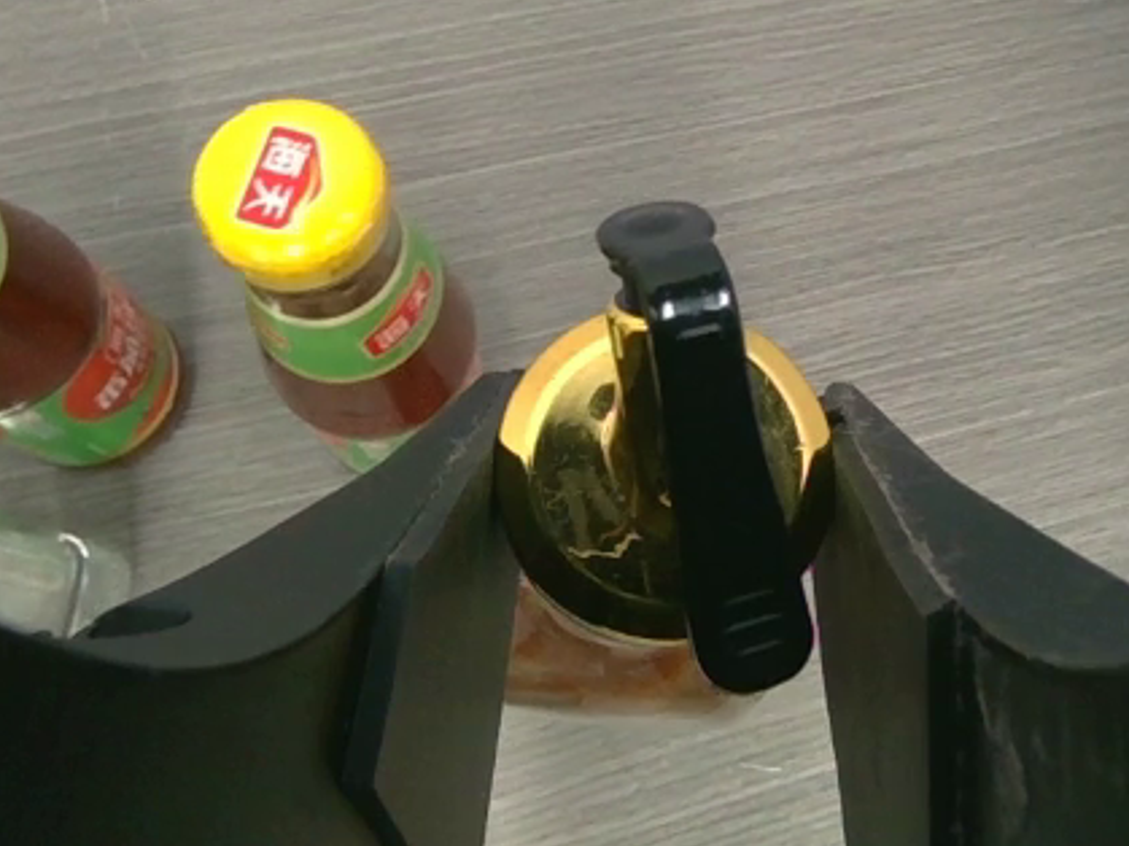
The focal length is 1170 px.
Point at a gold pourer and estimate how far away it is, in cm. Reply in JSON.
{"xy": [661, 427], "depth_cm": 10.3}
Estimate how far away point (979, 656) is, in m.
0.06
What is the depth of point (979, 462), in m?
0.40
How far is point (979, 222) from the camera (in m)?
0.42
